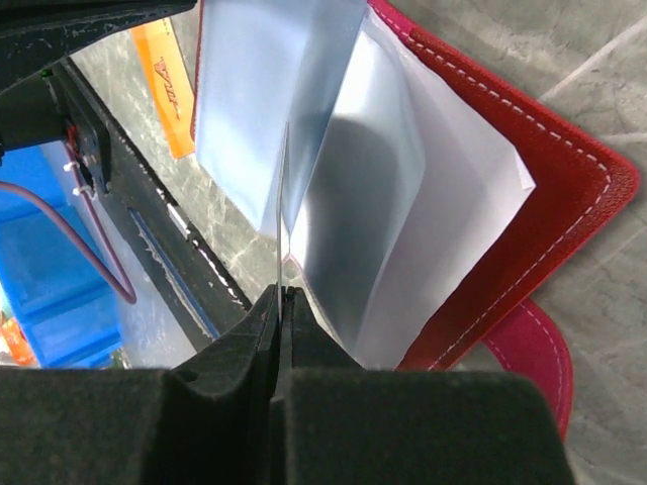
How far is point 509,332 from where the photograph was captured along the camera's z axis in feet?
0.39

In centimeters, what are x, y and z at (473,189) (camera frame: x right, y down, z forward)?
(3.3, -1.2, 9.9)

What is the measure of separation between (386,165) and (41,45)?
10.2 cm

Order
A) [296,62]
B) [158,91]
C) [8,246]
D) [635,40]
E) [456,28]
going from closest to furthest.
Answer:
[635,40] → [456,28] → [296,62] → [158,91] → [8,246]

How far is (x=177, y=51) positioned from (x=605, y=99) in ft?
0.61

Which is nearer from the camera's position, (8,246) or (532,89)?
(532,89)

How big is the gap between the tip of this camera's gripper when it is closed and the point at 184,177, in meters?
0.14

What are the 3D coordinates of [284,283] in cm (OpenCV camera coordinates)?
(-1.9, 1.9, 20.8)

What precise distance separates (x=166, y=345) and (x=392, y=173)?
1.259 ft

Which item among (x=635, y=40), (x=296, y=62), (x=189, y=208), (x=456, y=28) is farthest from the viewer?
(x=189, y=208)

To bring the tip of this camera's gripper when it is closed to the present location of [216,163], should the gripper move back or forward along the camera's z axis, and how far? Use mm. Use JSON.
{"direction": "forward", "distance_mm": 31}

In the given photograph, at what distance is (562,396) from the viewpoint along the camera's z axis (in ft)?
0.37

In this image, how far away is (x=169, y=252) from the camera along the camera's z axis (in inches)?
12.94

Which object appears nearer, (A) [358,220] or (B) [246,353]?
(B) [246,353]

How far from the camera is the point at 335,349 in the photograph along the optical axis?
0.09 metres

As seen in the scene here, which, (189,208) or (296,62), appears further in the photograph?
(189,208)

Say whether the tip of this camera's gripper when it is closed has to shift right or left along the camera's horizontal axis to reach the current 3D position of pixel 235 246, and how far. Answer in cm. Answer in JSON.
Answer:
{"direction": "left", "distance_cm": 3.5}

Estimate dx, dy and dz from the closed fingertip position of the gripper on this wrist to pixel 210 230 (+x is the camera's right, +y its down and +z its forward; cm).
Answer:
(-5.3, -2.5, 10.6)

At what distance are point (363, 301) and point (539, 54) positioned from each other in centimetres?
7.7

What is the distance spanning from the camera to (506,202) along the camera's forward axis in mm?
94

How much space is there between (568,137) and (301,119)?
75 mm

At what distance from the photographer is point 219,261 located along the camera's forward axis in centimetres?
26.1

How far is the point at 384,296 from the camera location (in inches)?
4.97

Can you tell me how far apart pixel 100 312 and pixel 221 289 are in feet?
1.30

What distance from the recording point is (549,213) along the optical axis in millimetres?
95

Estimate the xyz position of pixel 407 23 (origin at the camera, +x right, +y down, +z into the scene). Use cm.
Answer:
(2.0, -5.2, 10.4)

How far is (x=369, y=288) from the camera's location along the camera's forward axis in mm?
130
